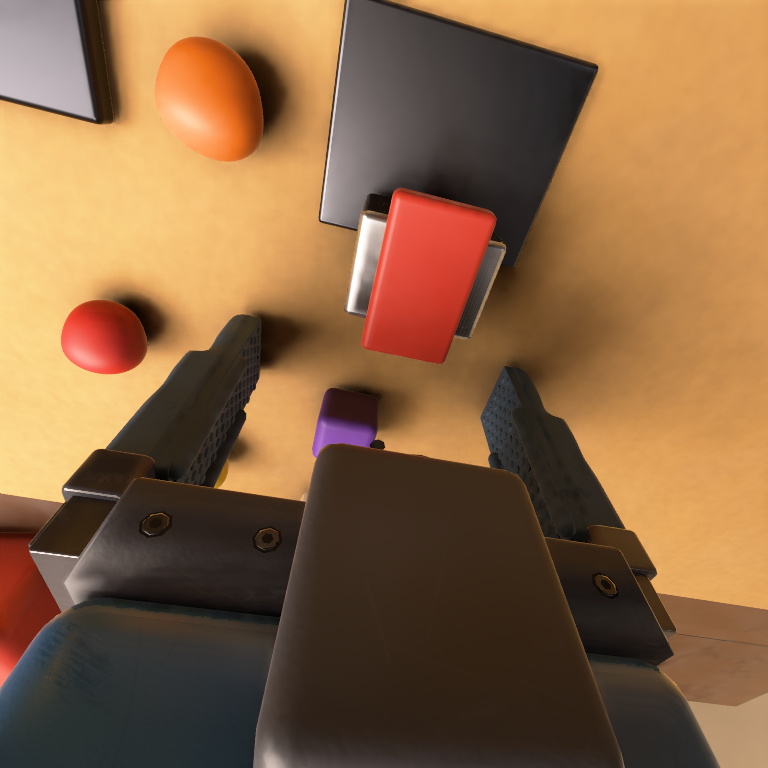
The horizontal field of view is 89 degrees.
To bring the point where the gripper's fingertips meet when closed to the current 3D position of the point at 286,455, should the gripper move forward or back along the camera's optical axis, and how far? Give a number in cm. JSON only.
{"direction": "forward", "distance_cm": 3.4}

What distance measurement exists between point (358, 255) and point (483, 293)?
36 millimetres

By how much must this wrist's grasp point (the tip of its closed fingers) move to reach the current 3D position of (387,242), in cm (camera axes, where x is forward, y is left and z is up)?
(-6.1, -0.3, 3.0)

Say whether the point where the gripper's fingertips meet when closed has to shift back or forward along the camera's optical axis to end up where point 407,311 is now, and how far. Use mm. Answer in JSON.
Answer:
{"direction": "back", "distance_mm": 51}

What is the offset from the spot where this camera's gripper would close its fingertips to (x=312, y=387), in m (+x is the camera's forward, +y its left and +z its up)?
(0.010, 0.029, -0.007)

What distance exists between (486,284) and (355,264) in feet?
0.121

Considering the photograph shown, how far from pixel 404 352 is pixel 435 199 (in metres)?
0.042

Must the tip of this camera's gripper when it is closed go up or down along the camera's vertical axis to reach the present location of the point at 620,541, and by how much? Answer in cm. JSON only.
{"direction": "down", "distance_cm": 4.2}

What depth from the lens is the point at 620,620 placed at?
0.066 m

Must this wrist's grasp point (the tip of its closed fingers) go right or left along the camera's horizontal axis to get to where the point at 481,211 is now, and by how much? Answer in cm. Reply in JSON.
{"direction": "right", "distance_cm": 2.5}

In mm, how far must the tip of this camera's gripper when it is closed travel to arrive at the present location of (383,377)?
7

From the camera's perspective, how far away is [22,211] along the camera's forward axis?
5.09 inches

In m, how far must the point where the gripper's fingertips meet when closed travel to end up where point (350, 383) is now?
0.016

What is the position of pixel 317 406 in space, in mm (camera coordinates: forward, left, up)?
(174, 30, -10)

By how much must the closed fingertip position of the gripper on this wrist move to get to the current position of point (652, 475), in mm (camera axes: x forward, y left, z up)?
(36, -135, -50)

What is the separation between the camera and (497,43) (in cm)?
10.0

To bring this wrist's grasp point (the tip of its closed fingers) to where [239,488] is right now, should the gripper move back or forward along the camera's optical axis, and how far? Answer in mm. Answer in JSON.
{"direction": "forward", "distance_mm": 49}

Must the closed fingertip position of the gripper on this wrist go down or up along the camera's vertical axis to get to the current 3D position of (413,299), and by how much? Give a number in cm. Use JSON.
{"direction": "up", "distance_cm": 1.8}

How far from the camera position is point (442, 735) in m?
0.031

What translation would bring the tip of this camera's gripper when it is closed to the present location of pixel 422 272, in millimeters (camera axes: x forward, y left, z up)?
(-57, -12, 24)
